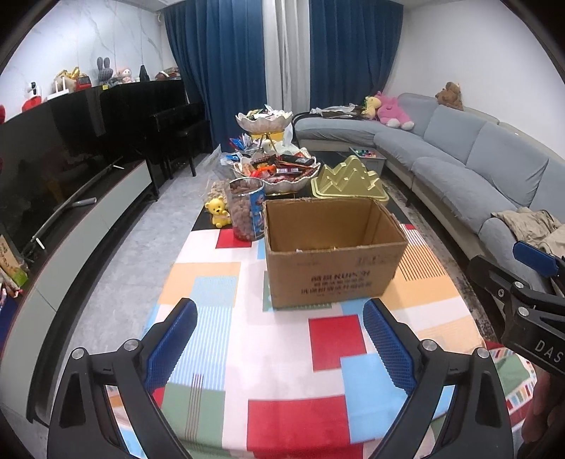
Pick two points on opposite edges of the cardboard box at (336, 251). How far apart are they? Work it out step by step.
Physical size ≈ 20.1 cm
Edge pixels: (332, 198), (340, 300)
Size in pixels = √((340 - 332)² + (300 - 198)²) = 102 px
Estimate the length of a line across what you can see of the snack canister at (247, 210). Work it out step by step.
Physical size ≈ 16.8 cm
Edge pixels: (243, 177), (252, 240)
Size in pixels = √((252 - 243)² + (240 - 177)²) = 64 px
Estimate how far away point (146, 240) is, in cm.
126.1
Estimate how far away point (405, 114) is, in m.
1.855
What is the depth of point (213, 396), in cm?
27.1
